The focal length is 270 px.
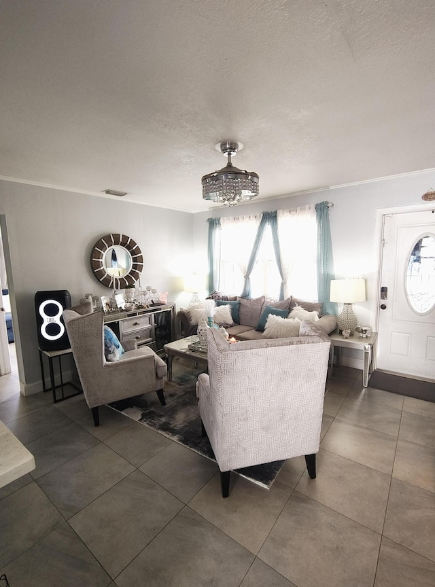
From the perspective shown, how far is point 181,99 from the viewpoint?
65.4 inches

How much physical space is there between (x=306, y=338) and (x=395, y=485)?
4.21ft

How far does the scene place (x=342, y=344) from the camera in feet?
11.4

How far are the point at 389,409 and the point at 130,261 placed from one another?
3.94m

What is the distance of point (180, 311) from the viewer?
455 centimetres

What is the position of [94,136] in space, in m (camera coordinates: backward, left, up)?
(-2.13, 0.96, 1.23)

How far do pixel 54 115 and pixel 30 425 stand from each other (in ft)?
9.06

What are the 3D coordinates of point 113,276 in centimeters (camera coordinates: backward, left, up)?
(-416, 159, 26)

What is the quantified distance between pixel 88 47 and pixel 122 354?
8.57 ft

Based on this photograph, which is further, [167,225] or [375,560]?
[167,225]

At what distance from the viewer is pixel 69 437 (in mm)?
2512

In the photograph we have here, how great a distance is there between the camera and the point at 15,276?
3180mm

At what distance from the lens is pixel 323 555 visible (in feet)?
4.83

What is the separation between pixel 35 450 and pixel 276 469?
2.05 meters

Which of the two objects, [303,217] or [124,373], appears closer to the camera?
[124,373]

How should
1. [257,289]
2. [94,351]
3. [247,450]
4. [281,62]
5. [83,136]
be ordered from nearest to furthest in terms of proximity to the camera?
[281,62] → [247,450] → [83,136] → [94,351] → [257,289]

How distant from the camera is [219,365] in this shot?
163cm

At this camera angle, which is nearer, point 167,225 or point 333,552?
point 333,552

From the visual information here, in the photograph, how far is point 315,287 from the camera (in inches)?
165

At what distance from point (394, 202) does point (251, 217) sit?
2071 mm

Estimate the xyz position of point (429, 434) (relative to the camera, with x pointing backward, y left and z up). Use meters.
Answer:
(-2.45, -1.90, -1.26)

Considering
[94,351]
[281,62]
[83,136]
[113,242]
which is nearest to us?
[281,62]

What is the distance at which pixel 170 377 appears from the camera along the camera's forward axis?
3664 millimetres
